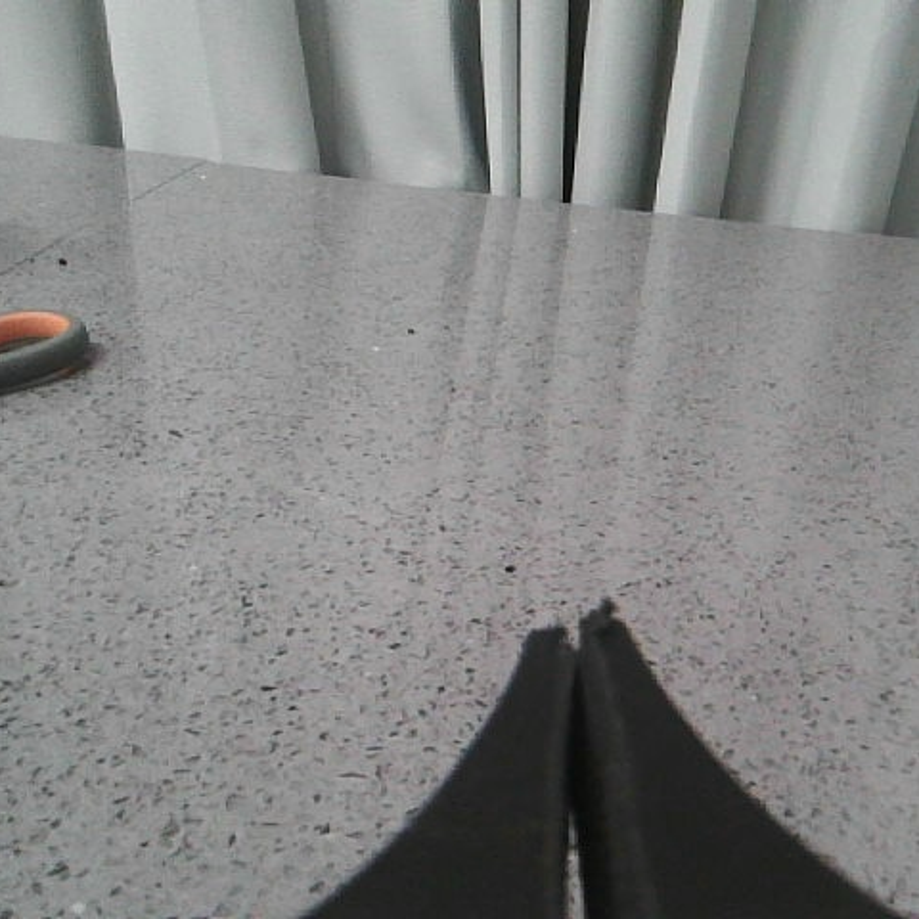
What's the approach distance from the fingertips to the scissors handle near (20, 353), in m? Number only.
0.219
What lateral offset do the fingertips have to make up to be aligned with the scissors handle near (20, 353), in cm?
left: 19.0
